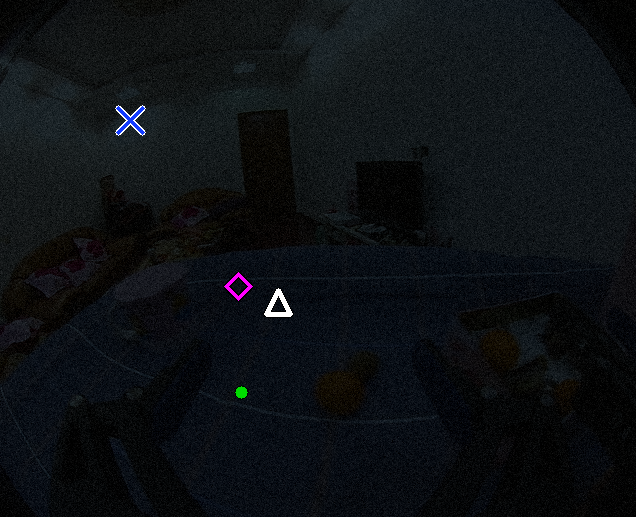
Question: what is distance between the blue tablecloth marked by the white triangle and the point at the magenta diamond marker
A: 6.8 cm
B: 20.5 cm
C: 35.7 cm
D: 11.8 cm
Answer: A

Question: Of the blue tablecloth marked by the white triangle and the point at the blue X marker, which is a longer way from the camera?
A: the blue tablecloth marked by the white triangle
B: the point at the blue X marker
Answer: B

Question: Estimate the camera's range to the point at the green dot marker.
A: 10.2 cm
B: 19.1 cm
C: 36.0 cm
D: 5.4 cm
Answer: B

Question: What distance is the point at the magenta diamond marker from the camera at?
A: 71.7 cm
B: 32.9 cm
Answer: B

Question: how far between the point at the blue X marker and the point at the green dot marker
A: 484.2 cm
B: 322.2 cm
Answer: A

